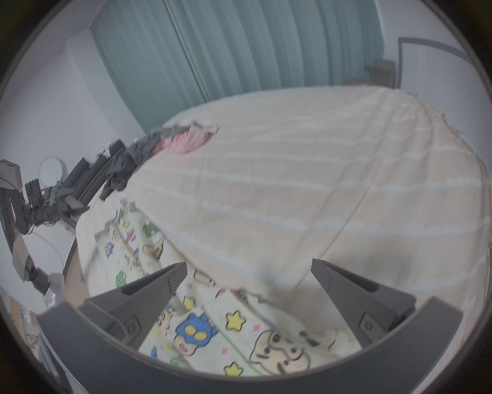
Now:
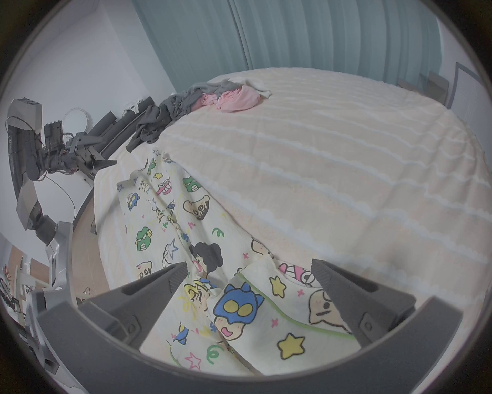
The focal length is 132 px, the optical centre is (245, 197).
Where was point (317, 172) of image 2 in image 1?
[249, 200]
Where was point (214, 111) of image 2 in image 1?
[171, 154]
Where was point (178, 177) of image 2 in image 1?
[139, 226]
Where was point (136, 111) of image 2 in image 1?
[107, 155]
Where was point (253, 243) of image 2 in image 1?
[195, 274]
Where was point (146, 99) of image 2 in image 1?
[116, 142]
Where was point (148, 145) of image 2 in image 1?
[118, 193]
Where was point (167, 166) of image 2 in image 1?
[131, 216]
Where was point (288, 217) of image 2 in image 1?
[224, 247]
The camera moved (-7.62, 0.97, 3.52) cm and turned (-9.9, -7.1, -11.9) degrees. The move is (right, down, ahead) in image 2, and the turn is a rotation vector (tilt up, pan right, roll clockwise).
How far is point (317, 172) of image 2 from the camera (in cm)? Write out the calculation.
In image 1: (249, 200)
Lens distortion: too large to triangulate
Estimated depth ≈ 19.3 cm
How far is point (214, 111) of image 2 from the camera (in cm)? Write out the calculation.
In image 1: (171, 154)
Lens distortion: too large to triangulate
Estimated depth ≈ 43.8 cm
